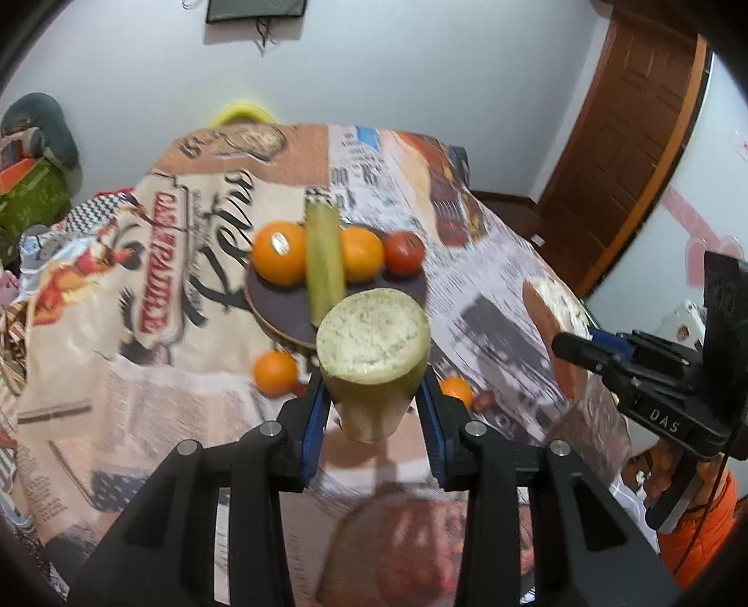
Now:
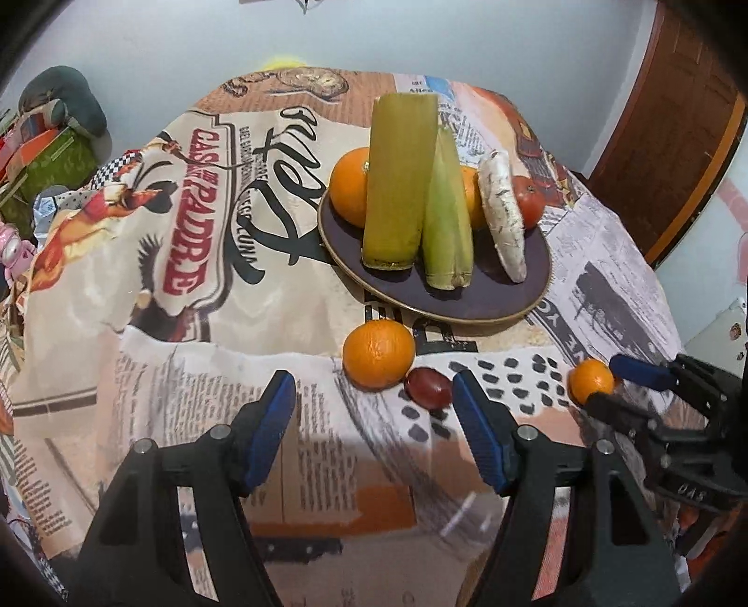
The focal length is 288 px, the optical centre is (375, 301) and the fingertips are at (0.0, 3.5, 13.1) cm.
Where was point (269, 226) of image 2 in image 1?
[211, 283]
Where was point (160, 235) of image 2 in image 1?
[135, 289]
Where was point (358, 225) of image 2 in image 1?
[271, 281]
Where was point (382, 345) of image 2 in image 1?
[274, 366]
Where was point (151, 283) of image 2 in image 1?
[131, 325]
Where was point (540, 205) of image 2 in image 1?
[420, 255]
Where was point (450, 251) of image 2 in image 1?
[321, 303]
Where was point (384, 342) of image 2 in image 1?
[275, 365]
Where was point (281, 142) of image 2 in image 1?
[222, 209]
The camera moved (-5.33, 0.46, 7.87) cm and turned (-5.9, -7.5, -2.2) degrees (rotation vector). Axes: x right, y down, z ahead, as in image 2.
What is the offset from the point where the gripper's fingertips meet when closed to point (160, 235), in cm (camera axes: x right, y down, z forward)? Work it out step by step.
In image 1: (135, 289)
Lens distortion: too large to triangulate
Depth ≈ 17.0 cm
Right of the camera ≈ -16.3 cm
Down from the camera ≈ -5.0 cm
From the fingertips = (right, down, depth) − fingertips = (-16.3, -5.0, 17.0) − (0.0, 3.5, 13.1) = (-16.3, -8.5, 3.9) cm
Would the fingertips close on that exact spot? no
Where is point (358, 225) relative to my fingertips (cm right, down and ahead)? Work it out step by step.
In image 1: (271, 281)
Lens distortion: too large to triangulate
Depth ≈ 20.1 cm
Right of the camera = (x − centre x) × depth / focal length = (358 − 375) × 20.1 / 288 = -1.2 cm
Down from the camera = (y − centre y) × depth / focal length = (225 − 301) × 20.1 / 288 = -5.3 cm
From the fingertips = (right, down, depth) − fingertips = (-1.2, -5.3, 20.1) − (0.0, 3.5, 13.1) = (-1.2, -8.8, 7.0) cm
Would the fingertips close on that exact spot? no
